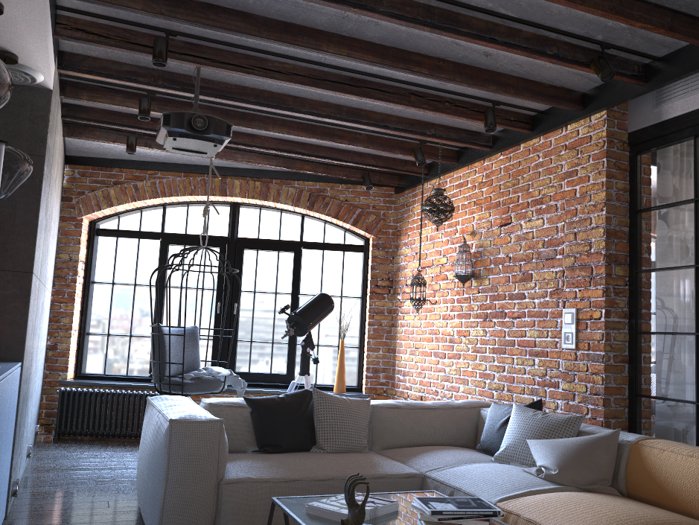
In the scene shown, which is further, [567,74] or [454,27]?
[567,74]

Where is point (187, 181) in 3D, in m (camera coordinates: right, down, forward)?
(-1.62, -0.82, 6.65)

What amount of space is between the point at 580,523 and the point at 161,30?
10.6 feet

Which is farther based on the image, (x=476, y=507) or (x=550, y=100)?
(x=550, y=100)

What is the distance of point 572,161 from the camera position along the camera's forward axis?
4.39m

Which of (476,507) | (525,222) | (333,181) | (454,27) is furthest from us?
(333,181)

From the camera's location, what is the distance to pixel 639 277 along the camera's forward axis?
4.03m

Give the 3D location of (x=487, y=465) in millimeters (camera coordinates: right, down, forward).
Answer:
(758, 1108, 3610)

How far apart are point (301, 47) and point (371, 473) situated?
2.30 meters

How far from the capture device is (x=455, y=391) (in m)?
5.47

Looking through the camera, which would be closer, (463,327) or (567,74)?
(567,74)

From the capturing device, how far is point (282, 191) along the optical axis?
6739 millimetres

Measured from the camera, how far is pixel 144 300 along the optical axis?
42.7 m

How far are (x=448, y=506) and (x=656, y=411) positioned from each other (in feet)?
6.85

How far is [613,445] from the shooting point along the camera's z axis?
130 inches

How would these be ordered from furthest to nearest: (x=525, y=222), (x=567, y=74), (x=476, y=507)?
(x=525, y=222) → (x=567, y=74) → (x=476, y=507)

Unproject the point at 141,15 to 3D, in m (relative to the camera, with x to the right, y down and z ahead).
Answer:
(-1.11, -1.33, 3.54)

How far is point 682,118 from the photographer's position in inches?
150

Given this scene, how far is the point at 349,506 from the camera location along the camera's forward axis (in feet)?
6.89

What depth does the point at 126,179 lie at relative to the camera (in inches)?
262

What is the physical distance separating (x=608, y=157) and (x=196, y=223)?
41654 mm

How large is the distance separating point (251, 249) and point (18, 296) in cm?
335

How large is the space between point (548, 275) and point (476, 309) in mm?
894
